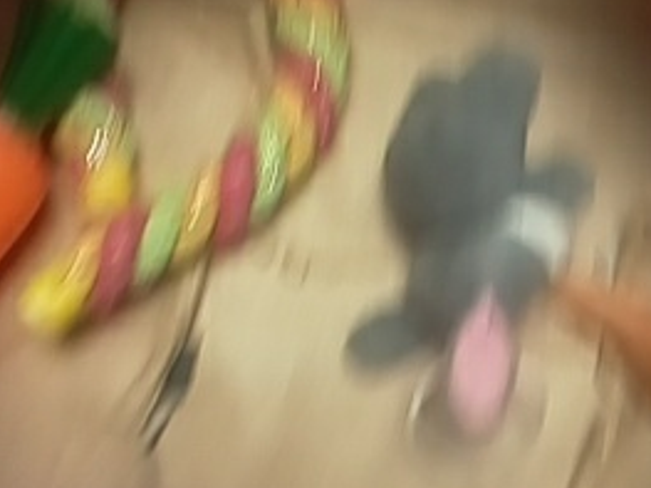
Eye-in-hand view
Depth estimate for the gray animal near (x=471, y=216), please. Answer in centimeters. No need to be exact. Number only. 19
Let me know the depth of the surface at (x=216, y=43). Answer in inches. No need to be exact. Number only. 9
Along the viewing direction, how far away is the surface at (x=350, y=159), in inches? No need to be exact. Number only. 9
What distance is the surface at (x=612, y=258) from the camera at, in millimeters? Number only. 213
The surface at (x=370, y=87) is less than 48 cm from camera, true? Yes
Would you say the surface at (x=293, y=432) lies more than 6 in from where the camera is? Yes
